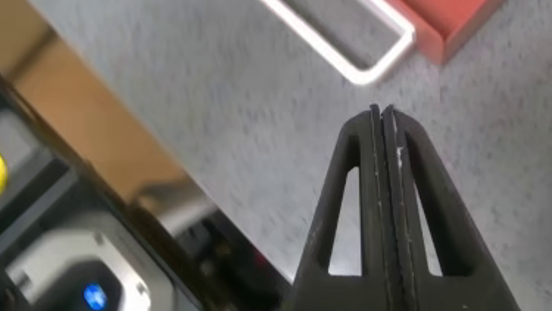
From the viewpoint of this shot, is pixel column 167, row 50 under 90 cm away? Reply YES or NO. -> YES
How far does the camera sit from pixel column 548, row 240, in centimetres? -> Roughly 31.2 cm from the viewpoint.
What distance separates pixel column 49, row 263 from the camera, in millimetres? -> The depth is 457 mm.
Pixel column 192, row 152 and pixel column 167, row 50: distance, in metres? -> 0.090 m
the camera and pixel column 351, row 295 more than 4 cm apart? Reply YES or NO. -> YES
